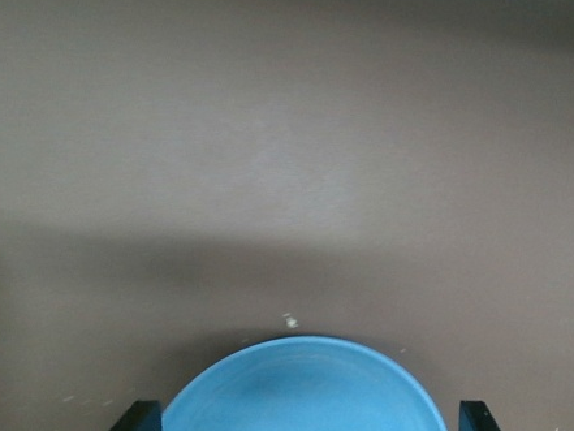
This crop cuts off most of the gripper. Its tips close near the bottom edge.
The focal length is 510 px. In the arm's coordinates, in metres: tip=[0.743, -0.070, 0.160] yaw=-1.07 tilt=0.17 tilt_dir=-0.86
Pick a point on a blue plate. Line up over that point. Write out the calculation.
Blue plate: pixel (301, 430)
Going straight down, the gripper lands at: (286, 302)
Offset right in the image ≈ 0.007 m
Offset up in the image ≈ -0.085 m
Image right, in the arm's axes = (cos(yaw), sin(yaw)) = (cos(-1.07), sin(-1.07)) = (0.480, -0.877)
Image up, in the arm's axes = (-sin(yaw), cos(yaw)) = (0.877, 0.480)
Move = offset right × image right + offset up × image up = 0.007 × (0.480, -0.877) + (-0.085) × (0.877, 0.480) = (-0.071, -0.047) m
New position = tip + move = (0.743, -0.070) + (-0.071, -0.047) = (0.672, -0.117) m
Distance to move = √((-0.071)² + (-0.047)²) = 0.085 m
Lined up before moving (within 0.02 m)? 0.085 ≥ 0.02, so no
